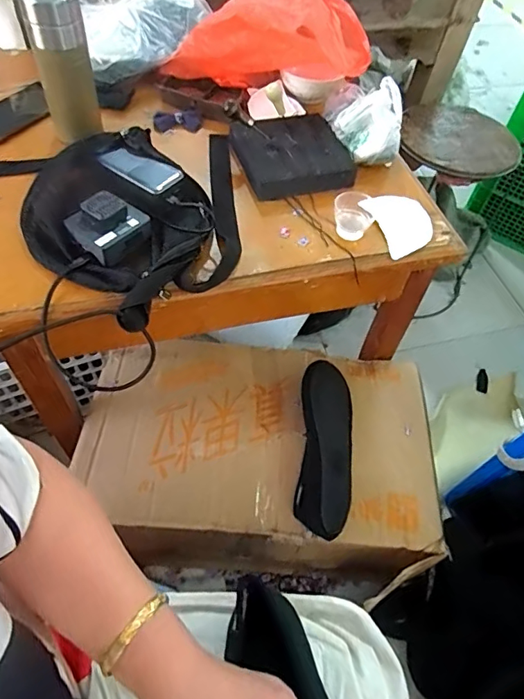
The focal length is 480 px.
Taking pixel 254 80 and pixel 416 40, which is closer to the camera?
pixel 254 80

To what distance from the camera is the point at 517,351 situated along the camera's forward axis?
124.7 centimetres

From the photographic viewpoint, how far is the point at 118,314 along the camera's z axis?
515 mm

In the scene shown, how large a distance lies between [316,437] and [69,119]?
1.933ft

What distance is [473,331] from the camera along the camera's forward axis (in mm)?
1274

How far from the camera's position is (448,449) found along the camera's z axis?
3.514 ft

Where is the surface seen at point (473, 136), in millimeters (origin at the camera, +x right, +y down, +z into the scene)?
(474, -480, 1039)

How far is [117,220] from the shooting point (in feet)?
1.818

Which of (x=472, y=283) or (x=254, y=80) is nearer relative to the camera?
(x=254, y=80)

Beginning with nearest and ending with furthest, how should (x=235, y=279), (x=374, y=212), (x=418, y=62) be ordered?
(x=235, y=279), (x=374, y=212), (x=418, y=62)

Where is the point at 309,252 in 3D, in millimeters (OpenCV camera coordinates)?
(60, -125, 599)

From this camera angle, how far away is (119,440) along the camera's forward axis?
760 mm

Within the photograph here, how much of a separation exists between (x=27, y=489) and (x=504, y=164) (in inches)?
41.24

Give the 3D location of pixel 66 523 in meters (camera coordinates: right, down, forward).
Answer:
(-0.141, 0.124, 0.357)

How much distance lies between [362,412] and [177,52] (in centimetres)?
66.2

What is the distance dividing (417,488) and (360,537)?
0.393 feet

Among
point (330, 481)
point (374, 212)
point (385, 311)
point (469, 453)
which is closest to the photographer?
point (374, 212)

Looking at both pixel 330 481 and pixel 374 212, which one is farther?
pixel 330 481

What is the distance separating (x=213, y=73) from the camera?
0.751 metres

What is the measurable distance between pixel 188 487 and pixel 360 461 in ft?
0.910

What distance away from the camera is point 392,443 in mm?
786

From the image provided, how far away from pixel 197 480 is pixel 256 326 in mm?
495

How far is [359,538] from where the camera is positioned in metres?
0.709
